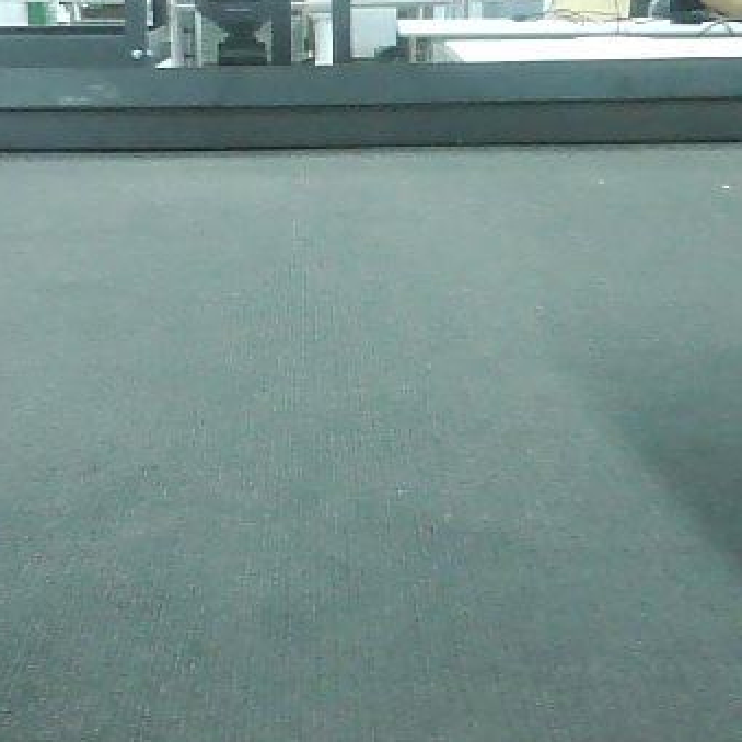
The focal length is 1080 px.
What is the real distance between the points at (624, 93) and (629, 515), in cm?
77.4
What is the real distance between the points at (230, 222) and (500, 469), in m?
0.470
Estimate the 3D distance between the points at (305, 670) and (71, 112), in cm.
88.2
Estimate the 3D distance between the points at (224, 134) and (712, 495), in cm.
77.7
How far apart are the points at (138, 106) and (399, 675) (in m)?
0.870
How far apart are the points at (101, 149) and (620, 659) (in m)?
0.902
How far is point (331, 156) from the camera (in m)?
1.066
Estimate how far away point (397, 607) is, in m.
0.336
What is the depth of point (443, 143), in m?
1.060
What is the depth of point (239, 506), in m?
0.403
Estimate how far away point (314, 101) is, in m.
1.045
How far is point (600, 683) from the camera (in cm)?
29.8
